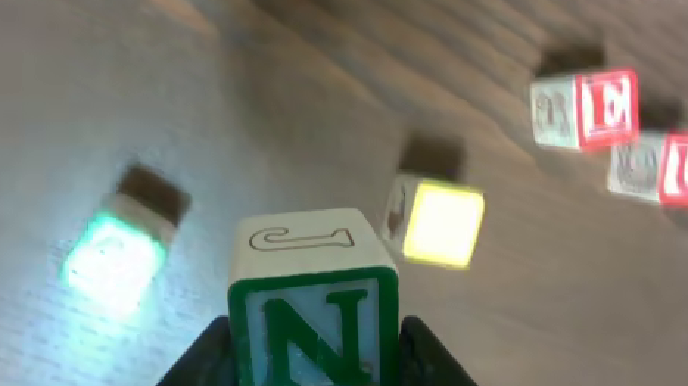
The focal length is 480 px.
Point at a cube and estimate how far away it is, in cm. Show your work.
Pixel: (585, 103)
Edges: (582, 73), (590, 149)
Size in pixels = √((590 - 582)² + (149 - 73)²) = 76 px
True size ≈ 3.2 cm
Depth = focal length × true size / size in pixels = 480 × 3.2 / 76 = 20.2 cm
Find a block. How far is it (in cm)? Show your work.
Pixel: (313, 295)
Edges: (230, 321), (398, 303)
Size in pixels = √((398 - 230)² + (321 - 303)²) = 169 px
True size ≈ 2.9 cm
Depth = focal length × true size / size in pixels = 480 × 2.9 / 169 = 8.2 cm
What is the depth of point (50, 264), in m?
0.20
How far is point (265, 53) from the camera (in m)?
0.20
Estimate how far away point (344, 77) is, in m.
0.21
